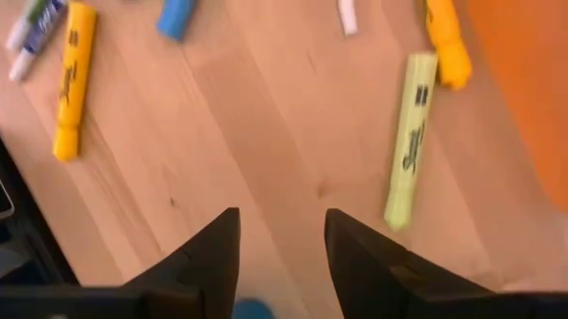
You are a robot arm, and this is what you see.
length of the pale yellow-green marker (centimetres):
12.1
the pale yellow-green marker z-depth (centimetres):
21.6
